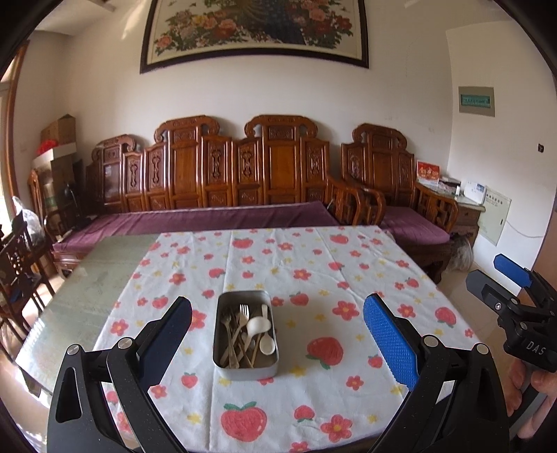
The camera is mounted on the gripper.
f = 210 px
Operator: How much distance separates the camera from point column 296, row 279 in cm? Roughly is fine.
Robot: 62 cm
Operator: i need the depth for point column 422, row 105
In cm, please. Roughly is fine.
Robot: 133 cm
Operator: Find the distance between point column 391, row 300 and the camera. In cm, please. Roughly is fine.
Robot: 53 cm
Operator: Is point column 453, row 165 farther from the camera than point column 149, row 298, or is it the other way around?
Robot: point column 453, row 165
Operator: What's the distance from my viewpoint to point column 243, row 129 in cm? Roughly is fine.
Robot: 140 cm
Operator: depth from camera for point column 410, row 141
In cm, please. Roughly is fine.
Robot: 148 cm
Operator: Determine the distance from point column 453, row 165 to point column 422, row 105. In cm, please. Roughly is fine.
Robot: 69 cm
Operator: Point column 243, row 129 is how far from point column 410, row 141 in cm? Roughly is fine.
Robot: 142 cm
